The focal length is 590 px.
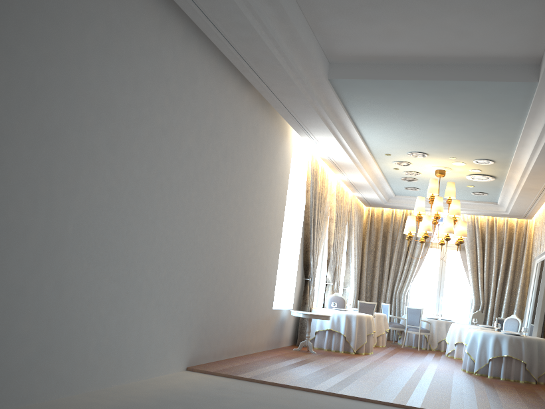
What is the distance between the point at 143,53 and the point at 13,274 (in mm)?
2717

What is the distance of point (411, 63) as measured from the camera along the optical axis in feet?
27.5

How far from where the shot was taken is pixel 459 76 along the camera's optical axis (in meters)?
8.15

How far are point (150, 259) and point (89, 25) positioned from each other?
8.55ft

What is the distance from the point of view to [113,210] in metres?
5.96

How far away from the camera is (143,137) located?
21.0 ft

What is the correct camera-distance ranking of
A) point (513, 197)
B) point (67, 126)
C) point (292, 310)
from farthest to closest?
point (513, 197) → point (292, 310) → point (67, 126)

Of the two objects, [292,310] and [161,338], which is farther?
[292,310]

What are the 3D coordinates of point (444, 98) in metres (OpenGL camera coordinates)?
(2.61, 1.61, -8.88)

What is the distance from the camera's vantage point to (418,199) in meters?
13.1

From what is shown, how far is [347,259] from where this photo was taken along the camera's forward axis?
17.3 meters

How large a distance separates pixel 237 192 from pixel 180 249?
190 cm

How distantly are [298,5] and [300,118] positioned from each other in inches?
120

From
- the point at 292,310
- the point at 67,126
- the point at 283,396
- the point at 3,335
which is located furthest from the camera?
the point at 292,310

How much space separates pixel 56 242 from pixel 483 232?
1503 centimetres

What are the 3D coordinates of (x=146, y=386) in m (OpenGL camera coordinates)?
(-1.36, -1.97, -6.38)

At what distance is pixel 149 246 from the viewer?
262 inches

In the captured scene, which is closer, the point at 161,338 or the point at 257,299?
the point at 161,338

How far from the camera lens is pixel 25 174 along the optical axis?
188 inches

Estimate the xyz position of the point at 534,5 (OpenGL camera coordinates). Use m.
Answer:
(2.86, 2.17, -6.38)

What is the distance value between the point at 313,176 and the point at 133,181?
6839 mm

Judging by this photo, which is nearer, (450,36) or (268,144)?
(450,36)

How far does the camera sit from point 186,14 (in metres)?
7.08
